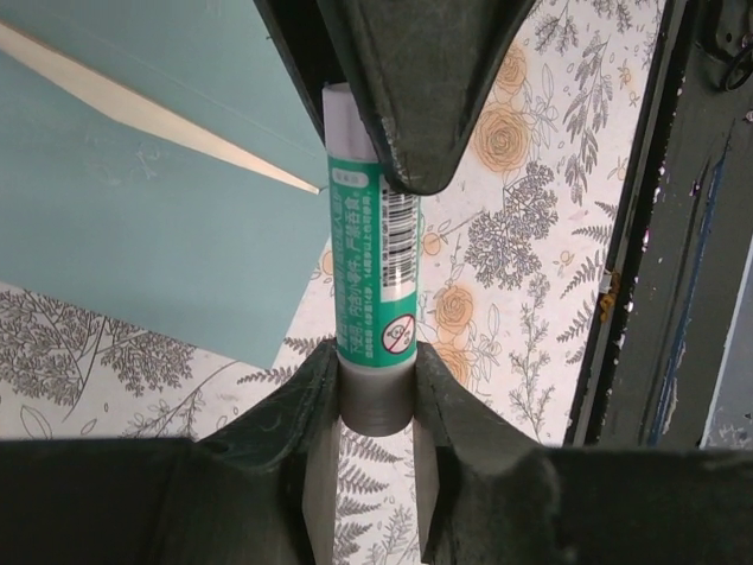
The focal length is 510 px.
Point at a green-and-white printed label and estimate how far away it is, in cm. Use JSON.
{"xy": [374, 214], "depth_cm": 10.0}
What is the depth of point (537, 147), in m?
0.317
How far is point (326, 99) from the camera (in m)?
0.094
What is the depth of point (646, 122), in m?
0.354
